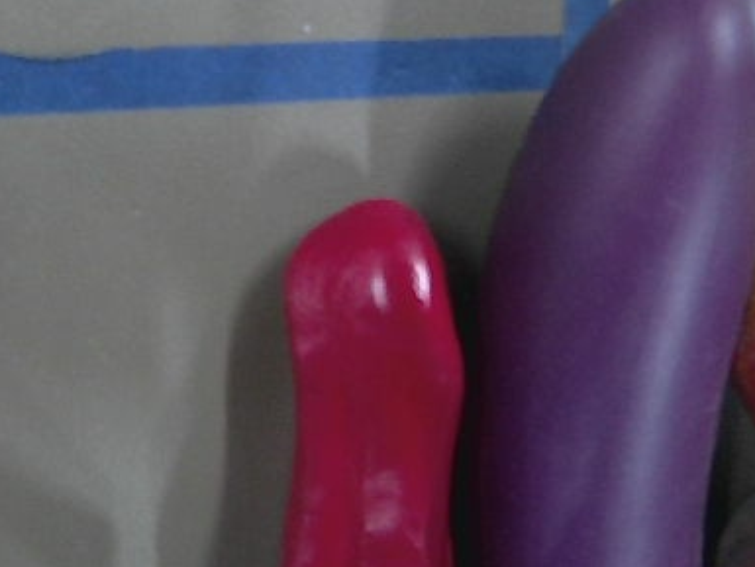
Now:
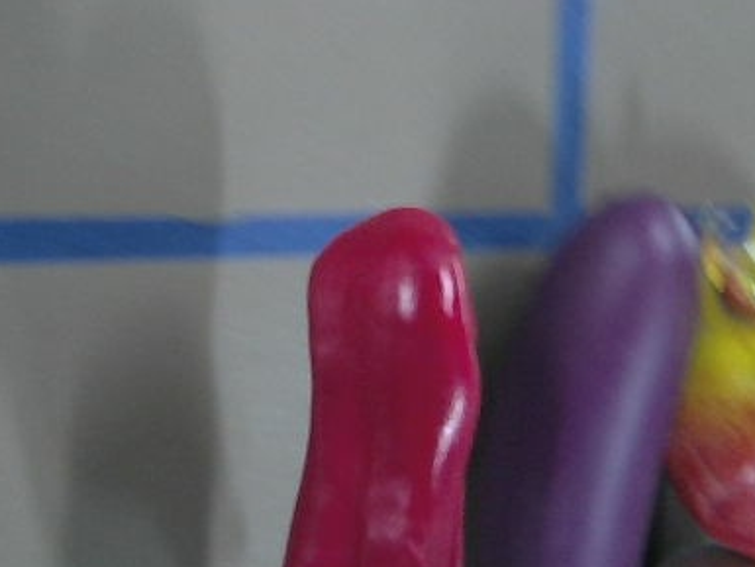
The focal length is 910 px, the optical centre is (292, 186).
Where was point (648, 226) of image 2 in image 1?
[703, 17]
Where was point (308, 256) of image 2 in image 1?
[219, 105]
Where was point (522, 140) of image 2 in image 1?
out of view
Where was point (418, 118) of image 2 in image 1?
out of view
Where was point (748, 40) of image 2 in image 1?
out of view
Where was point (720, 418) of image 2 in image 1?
out of view
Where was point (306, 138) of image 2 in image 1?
out of view
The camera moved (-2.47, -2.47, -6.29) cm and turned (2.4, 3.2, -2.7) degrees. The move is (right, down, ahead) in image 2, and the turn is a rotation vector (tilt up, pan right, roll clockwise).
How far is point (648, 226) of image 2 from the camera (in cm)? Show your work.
Same point in image 1: (703, 17)
Lens distortion: small
Without the rotation = (703, 17) rotated by (-2.4, -3.2, 2.7) degrees = (647, 77)
Disparity in y = 77 - 226 = -149 px
Pixels from centre = 77 - 186 = -109 px
Depth = (focal length · move down - pixels from centre · move ahead) / disparity = (910 · (-2.47) - (-109) · (-6.29)) / (-149) = (-2247.7 - 685.61) / (-149) = -2933.31 / (-149) = 19.7 cm
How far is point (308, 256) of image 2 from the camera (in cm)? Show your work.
Same point in image 1: (219, 105)
Lens distortion: small
Without the rotation = (219, 105) rotated by (-2.4, -3.2, 2.7) degrees = (171, 138)
Disparity in x = 171 - 308 = -137 px
Pixels from centre = 171 - 292 = -121 px
Depth = (focal length · move right - pixels from centre · move ahead) / disparity = (910 · (-2.47) - (-121) · (-6.29)) / (-137) = (-2247.7 - 761.09) / (-137) = -3008.79 / (-137) = 22.0 cm
